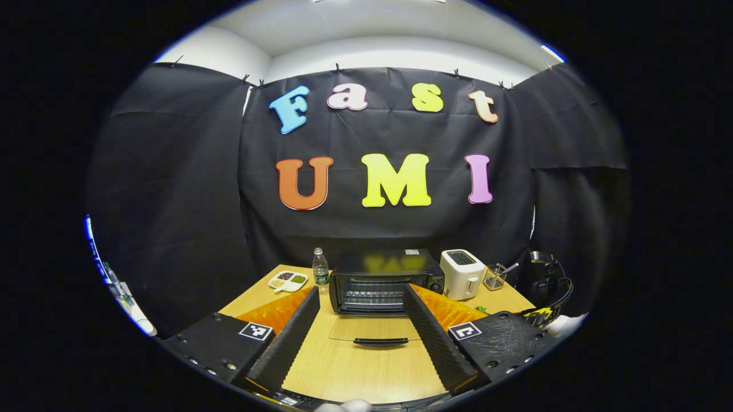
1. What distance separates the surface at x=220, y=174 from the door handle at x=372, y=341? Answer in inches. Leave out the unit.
39.8
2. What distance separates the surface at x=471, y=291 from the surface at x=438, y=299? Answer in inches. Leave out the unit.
21.4
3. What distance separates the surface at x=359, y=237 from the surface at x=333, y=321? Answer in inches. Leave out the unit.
18.5
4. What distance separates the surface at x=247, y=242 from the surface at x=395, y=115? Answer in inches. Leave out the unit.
43.9
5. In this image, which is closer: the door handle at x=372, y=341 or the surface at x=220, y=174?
door handle at x=372, y=341
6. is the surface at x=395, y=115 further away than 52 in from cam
Nope
